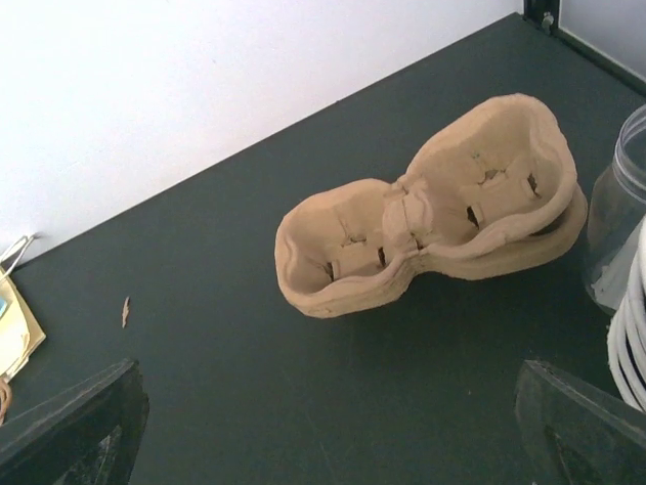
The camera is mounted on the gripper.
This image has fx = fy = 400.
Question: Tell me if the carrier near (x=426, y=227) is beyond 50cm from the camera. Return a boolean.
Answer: False

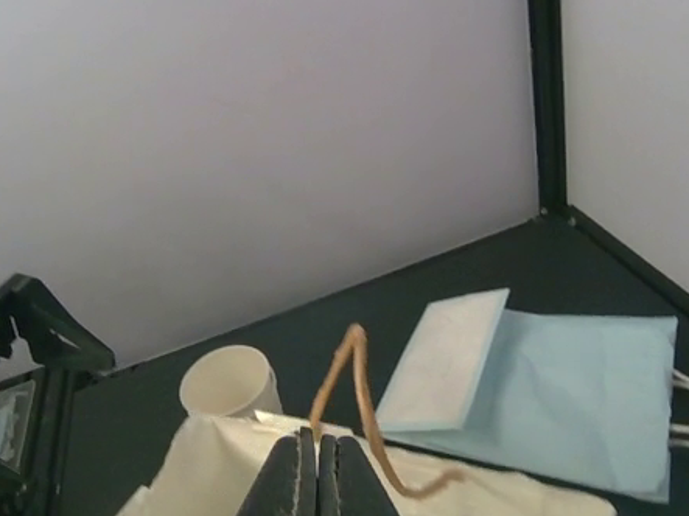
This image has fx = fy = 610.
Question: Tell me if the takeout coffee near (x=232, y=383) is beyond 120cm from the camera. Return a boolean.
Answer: False

